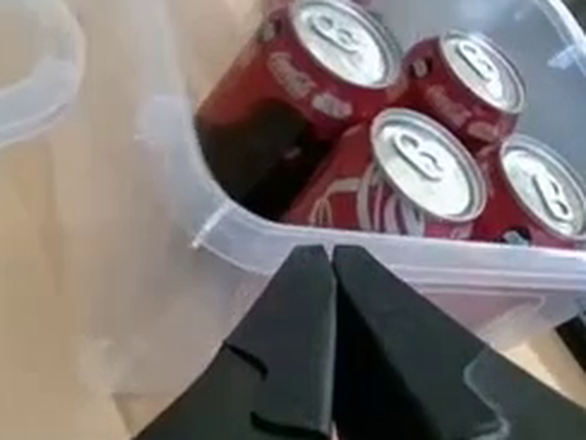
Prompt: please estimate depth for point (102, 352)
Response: around 0.332 m

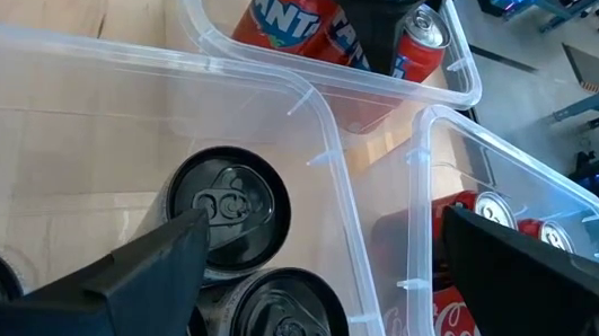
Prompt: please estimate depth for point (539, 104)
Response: around 2.687 m

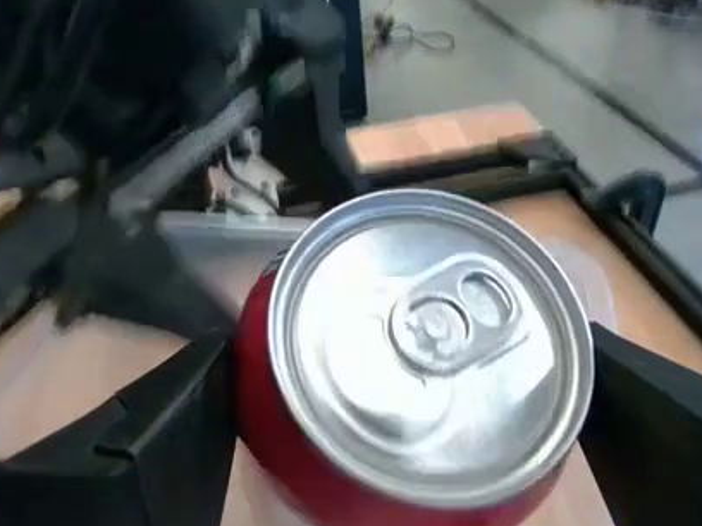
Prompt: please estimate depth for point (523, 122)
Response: around 0.668 m

